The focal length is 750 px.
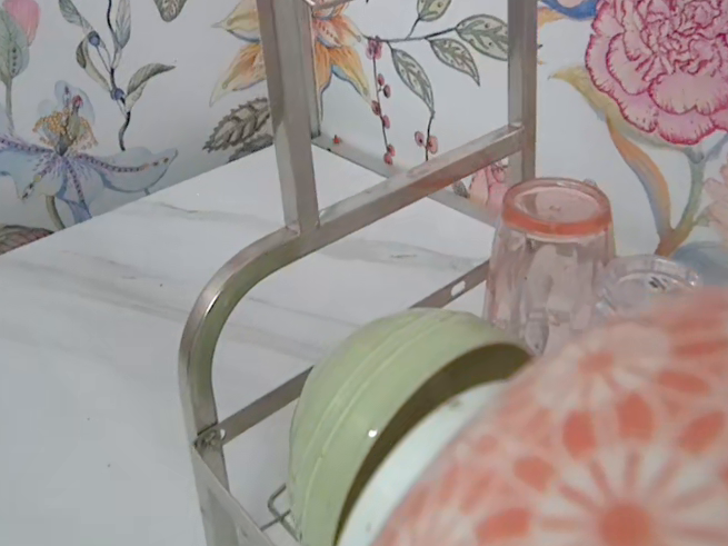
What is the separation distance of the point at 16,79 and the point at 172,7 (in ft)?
0.558

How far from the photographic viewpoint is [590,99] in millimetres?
582

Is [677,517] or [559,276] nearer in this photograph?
[677,517]

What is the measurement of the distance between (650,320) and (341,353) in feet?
0.742

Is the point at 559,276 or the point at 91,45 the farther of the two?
the point at 91,45

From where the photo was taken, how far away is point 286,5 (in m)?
0.293

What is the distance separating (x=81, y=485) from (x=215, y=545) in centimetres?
11.4

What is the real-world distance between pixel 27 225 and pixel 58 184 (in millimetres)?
48

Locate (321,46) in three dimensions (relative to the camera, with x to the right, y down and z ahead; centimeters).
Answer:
(-5.0, -24.1, 81.8)

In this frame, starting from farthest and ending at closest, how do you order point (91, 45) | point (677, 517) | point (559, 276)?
point (91, 45)
point (559, 276)
point (677, 517)

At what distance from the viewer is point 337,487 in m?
0.257

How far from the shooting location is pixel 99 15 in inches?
27.53

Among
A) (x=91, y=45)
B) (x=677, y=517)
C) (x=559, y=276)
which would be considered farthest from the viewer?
(x=91, y=45)

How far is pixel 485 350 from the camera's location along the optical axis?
0.903 feet

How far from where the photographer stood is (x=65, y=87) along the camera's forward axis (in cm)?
70.4

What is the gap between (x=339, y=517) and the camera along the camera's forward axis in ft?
0.844

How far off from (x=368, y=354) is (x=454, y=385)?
0.032 meters

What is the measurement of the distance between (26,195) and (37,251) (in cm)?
8.9

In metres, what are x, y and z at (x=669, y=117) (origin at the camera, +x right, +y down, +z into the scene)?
(0.218, -0.107, 0.538)

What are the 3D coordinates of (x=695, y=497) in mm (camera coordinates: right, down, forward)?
(24, 15, 57)

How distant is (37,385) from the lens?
514mm

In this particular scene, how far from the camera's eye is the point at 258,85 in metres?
0.842
